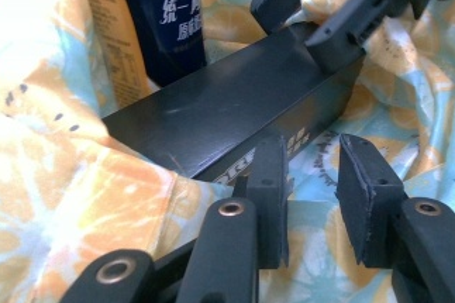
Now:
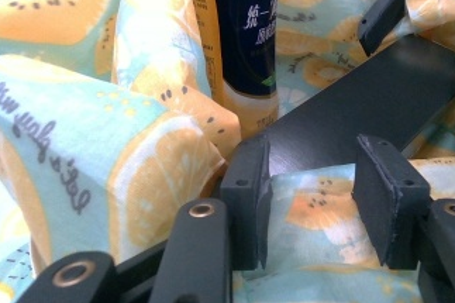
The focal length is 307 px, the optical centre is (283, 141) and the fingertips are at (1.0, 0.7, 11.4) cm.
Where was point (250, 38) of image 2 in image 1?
[170, 34]
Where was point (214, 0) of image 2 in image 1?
out of view
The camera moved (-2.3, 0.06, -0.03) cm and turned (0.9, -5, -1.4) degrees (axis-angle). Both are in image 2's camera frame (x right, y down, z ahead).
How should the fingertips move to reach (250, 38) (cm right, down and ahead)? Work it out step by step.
Match in image 1: (170, 34)
Lens distortion: small
Corrected for the turn = (170, 34) rotated by (-0.9, 5, 1.4) degrees = (203, 40)
Parallax in x = 203 - 250 = -47 px
Pixels from centre = 203 - 283 = -80 px
Depth = (focal length * move right - pixels from centre * move ahead) / parallax = (307 * (-2.3) - (-80) * (-0.03)) / (-47) = (-706.1 - 2.4) / (-47) = -708.5 / (-47) = 15.1 cm
Right of the camera = (x - centre x) * depth / focal length = (250 - 283) * 15.1 / 307 = -1.6 cm
Down from the camera = (y - centre y) * depth / focal length = (38 - 141) * 15.1 / 307 = -5.1 cm
Offset = (right, down, depth) - fingertips = (-1.6, -5.1, 15.1) - (1.0, 0.7, 11.4) = (-2.6, -5.8, 3.7) cm
Between the fingers? no
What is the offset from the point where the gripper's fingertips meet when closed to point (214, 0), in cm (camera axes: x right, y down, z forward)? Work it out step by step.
Match in image 1: out of view, so can't triangulate
Estimated depth ≈ 12.7 cm
Right of the camera = (x - centre x) * depth / focal length = (214 - 283) * 12.7 / 307 = -2.9 cm
Down from the camera = (y - centre y) * depth / focal length = (0 - 141) * 12.7 / 307 = -5.8 cm
Offset = (right, down, depth) - fingertips = (-2.9, -5.8, 12.7) - (1.0, 0.7, 11.4) = (-3.9, -6.5, 1.3) cm
Between the fingers? no
